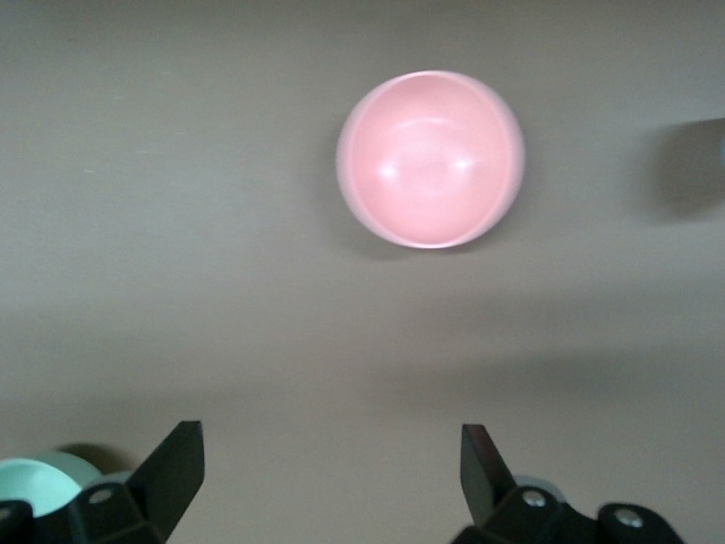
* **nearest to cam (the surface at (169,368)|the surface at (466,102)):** the surface at (466,102)
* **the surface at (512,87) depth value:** 38.4 cm
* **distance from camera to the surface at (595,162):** 38.2 cm
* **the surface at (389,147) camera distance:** 38.1 cm
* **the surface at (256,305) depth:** 41.5 cm
